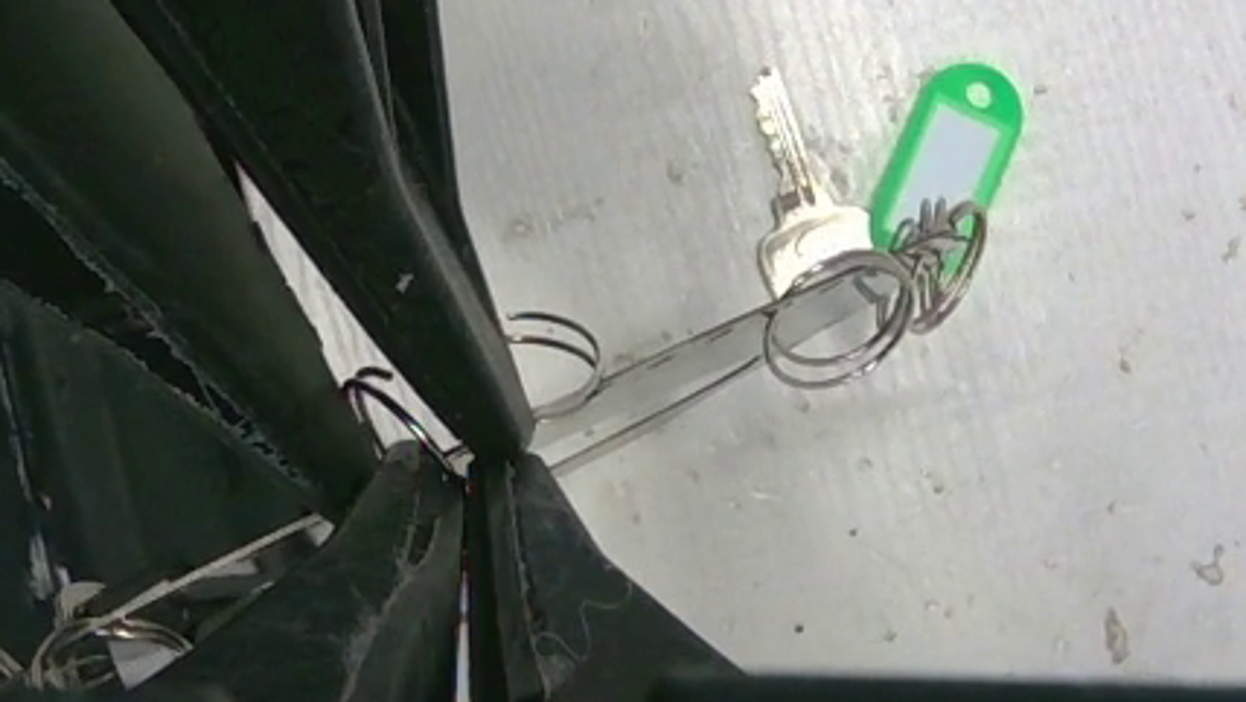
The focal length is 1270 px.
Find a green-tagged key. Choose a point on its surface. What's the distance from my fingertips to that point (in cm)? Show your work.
Where the fingertips would meet: pixel (463, 467), depth ≈ 14.9 cm
Green-tagged key: pixel (947, 167), depth ≈ 26.9 cm
Forward = object depth - fingertip depth = 26.9 - 14.9 = 12.0 cm
Right of the fingertips ≈ 10.1 cm
Down from the fingertips ≈ -4.9 cm
Distance = √(forward² + right² + down²) = √(12.0² + 10.1² + (-4.9)²) = 16.4 cm
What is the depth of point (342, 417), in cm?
13.2
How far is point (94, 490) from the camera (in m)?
0.29
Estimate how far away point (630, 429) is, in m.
0.28
